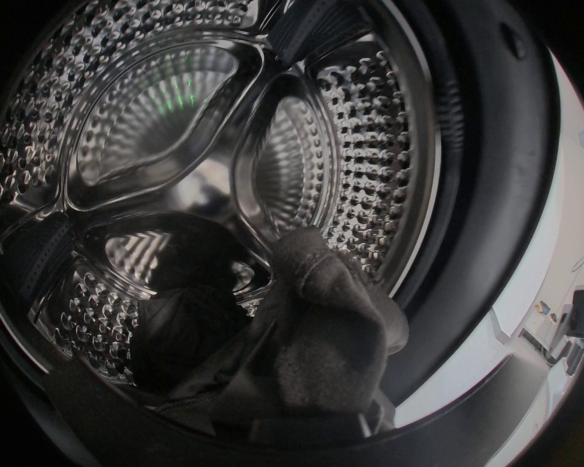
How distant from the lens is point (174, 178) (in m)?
0.170

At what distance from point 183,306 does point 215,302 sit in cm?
5.5

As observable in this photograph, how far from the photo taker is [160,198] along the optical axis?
6.87 inches

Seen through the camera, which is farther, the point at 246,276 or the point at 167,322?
the point at 246,276

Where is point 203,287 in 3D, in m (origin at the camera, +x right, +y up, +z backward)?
(-0.153, -0.093, -0.243)

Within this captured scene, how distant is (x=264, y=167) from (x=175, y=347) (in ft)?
0.963

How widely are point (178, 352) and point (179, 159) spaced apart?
255 millimetres

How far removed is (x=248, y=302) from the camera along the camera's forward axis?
30.6cm

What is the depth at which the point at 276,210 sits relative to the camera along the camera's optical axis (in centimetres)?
28.7

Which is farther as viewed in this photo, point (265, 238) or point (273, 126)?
point (265, 238)

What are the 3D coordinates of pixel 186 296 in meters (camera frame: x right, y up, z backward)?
(-0.165, -0.099, -0.210)

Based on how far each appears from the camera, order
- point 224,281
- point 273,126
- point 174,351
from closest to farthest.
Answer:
point 174,351, point 273,126, point 224,281

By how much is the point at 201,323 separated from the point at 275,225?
20.8 cm

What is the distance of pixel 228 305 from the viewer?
25.1 centimetres

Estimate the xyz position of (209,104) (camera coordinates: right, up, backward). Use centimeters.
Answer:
(-11.3, 18.0, -16.3)

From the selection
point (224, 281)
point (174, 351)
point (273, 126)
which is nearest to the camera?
point (174, 351)

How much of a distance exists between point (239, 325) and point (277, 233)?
0.181m

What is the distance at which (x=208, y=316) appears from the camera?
21.3cm

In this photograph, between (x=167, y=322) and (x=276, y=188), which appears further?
(x=276, y=188)

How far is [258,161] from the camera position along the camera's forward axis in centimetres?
22.5

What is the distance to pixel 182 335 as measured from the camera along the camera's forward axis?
0.167 m

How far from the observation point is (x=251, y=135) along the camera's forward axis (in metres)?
0.202
